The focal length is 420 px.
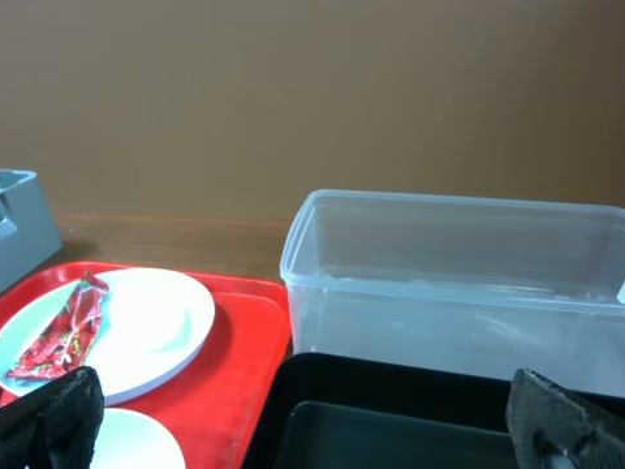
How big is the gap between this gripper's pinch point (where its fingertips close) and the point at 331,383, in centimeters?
23.7

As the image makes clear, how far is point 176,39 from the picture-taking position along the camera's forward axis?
54.2 centimetres

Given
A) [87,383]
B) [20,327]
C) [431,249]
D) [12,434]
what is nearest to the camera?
[12,434]

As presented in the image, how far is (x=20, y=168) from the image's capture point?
2.096ft

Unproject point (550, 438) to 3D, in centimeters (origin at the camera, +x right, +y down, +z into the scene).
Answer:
(4.5, 3.9, 8.0)

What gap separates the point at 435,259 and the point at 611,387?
0.194 meters

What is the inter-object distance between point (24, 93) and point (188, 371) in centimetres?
49.9

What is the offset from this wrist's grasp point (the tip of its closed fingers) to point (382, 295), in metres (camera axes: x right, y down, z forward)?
(0.049, 0.006, 0.190)

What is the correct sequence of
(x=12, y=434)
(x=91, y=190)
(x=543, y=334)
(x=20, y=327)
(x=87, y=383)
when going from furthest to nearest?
(x=91, y=190), (x=20, y=327), (x=543, y=334), (x=87, y=383), (x=12, y=434)

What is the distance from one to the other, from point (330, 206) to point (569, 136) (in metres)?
0.353

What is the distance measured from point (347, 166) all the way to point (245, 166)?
146mm

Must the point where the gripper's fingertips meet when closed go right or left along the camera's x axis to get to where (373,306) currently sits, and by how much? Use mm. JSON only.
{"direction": "right", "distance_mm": 44}

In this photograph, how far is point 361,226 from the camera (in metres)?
0.452

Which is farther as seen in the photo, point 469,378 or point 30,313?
point 30,313

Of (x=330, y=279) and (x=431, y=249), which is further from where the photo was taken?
(x=431, y=249)

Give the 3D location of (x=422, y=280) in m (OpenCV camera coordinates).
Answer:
(0.123, 0.052, 0.473)

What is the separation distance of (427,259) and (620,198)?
33.3 cm

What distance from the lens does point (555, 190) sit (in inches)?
23.19

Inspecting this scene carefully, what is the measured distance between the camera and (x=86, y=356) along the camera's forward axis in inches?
13.99

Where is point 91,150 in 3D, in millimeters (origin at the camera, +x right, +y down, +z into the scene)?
(-327, -124, 616)

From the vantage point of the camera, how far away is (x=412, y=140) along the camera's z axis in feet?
1.885

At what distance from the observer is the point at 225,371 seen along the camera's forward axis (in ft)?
1.155

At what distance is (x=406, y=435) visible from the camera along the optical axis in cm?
29.8

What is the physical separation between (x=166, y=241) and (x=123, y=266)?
0.322 feet

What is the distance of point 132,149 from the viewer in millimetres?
610

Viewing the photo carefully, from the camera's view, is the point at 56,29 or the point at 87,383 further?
the point at 56,29

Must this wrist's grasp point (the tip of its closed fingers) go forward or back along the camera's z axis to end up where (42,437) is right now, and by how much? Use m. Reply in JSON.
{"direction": "back", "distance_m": 0.022}
